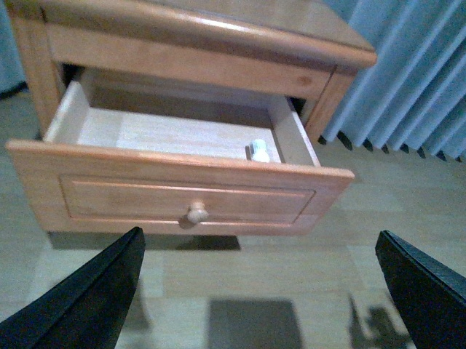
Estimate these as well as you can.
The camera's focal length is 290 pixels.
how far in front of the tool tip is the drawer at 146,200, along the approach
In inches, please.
6.9 in
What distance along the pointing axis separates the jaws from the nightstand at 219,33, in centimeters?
30.6 cm
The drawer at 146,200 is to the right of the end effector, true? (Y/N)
N
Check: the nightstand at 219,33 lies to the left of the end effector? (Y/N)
Y
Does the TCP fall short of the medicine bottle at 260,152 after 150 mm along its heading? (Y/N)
Y
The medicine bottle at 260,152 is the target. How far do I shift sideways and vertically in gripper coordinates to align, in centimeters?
Right 3.4 cm, then down 11.9 cm
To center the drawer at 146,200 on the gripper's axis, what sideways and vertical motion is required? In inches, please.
Left 3.9 in, then down 4.1 in
